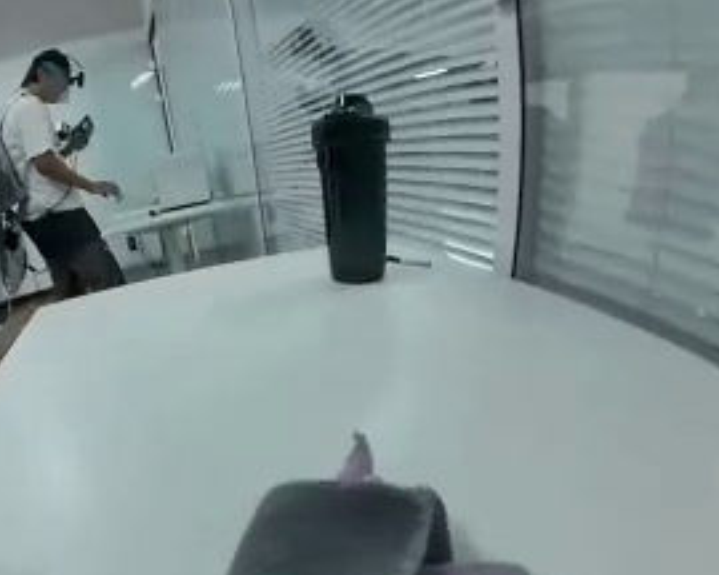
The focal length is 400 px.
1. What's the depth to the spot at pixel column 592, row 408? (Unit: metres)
roughly 0.251m
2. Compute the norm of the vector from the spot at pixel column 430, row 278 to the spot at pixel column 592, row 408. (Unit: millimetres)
roughly 300mm
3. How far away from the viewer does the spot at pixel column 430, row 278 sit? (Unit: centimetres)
roughly 53.2cm
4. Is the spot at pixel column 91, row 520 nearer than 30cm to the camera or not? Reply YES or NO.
YES
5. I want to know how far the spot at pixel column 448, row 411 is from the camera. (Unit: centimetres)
roughly 24.7cm
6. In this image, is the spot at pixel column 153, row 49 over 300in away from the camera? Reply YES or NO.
NO
